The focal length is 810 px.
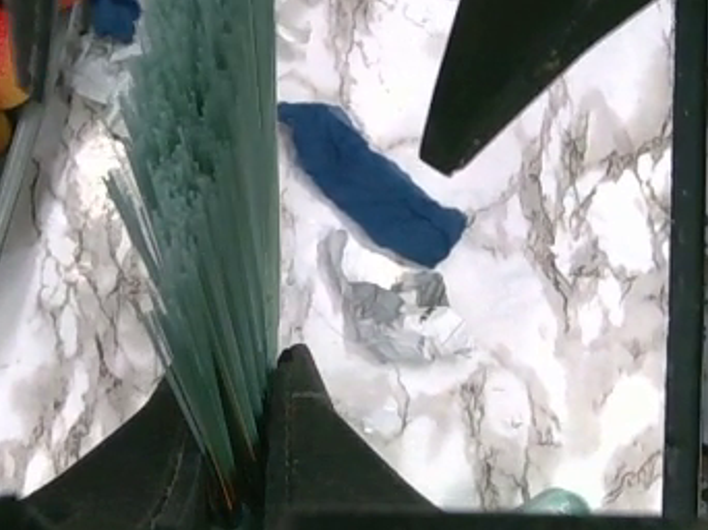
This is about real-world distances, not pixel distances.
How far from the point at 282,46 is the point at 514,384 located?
0.709ft

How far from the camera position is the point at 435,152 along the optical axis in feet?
0.53

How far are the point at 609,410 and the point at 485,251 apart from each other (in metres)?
0.11

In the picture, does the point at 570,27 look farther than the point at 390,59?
No

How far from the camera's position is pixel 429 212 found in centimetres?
42.9

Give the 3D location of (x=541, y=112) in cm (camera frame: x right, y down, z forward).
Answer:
(10.5, -8.6, 46.5)

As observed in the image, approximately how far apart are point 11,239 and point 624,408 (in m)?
0.33

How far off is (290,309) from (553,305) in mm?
144

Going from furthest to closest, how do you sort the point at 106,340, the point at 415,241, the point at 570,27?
the point at 415,241, the point at 106,340, the point at 570,27

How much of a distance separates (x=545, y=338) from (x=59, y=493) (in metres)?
0.39

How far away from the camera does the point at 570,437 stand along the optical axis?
1.429ft

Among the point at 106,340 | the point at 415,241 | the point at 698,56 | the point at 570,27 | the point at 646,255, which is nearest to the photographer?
the point at 570,27

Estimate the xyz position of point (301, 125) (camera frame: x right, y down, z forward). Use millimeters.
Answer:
(-28, -72, 420)

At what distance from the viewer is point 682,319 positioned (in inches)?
18.52

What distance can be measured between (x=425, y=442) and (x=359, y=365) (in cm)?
5.1

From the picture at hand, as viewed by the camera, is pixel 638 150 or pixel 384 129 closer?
pixel 384 129

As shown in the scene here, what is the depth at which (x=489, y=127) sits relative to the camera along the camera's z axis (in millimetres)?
152

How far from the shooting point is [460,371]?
0.42 meters

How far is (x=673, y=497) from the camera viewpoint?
44.8 cm

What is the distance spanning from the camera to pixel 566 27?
0.13 metres

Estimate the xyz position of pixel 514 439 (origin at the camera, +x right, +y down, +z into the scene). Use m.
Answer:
(0.082, 0.090, 0.427)

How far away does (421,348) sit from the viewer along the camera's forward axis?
16.46 inches
